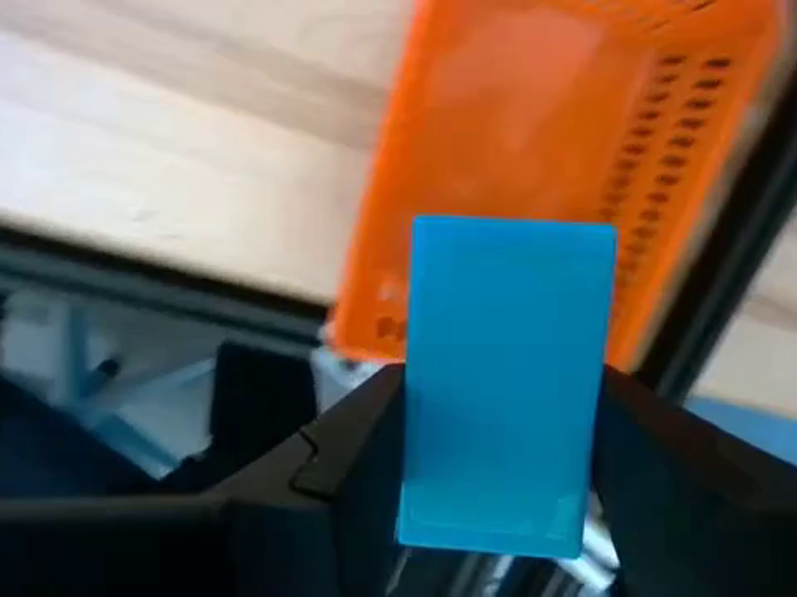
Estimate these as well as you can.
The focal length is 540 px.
the light blue block @ (512, 276) span across	3 cm
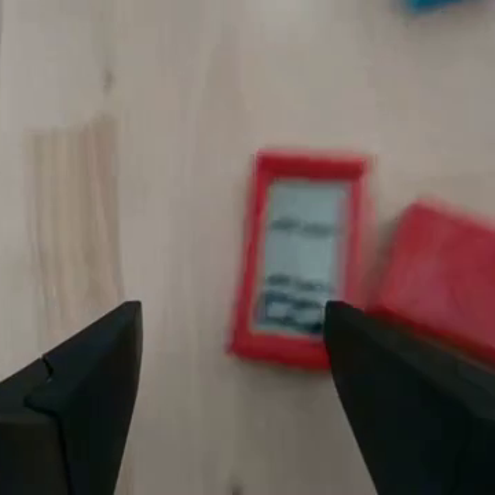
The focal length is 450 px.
the red box @ (301, 242) span across	3 cm
